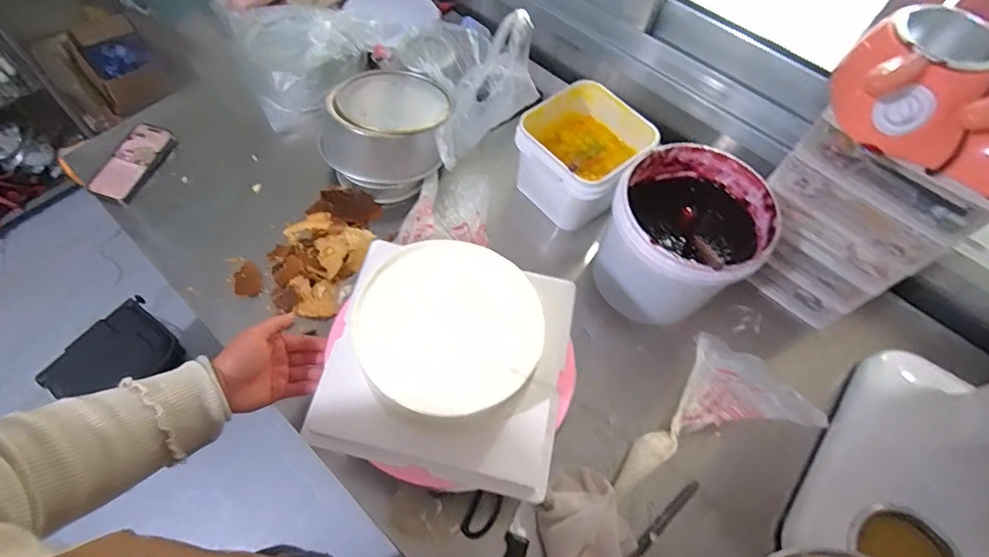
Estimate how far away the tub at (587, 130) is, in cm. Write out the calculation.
Opposite edges: (617, 96), (533, 204)
True size ≈ 22.0 cm
Size in the image = √((617 − 533)² + (204 − 96)²) = 137 px
Focal length ≈ 520 px
Depth = focal length × true size / size in the image = 520 × 22.0 / 137 = 83.5 cm
